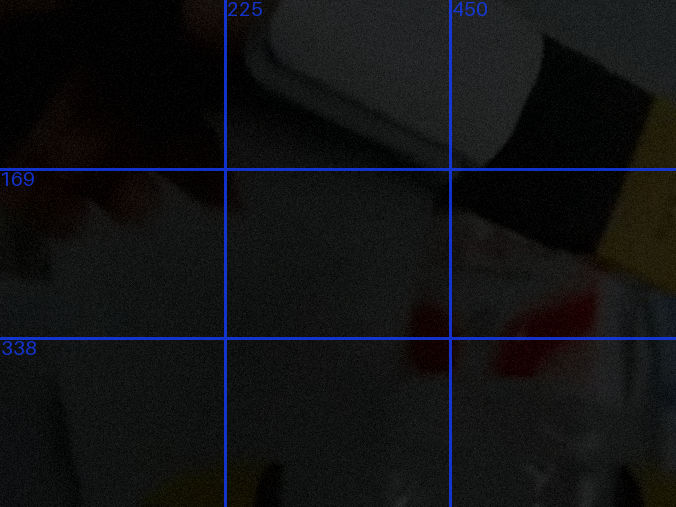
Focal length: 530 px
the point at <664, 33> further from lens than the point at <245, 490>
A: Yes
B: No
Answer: A
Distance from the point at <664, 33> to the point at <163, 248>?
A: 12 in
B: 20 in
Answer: A
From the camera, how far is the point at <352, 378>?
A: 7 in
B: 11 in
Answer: A
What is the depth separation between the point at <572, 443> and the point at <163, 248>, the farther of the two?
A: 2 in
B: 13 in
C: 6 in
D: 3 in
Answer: C
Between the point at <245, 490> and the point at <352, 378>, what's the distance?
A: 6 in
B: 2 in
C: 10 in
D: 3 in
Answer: D
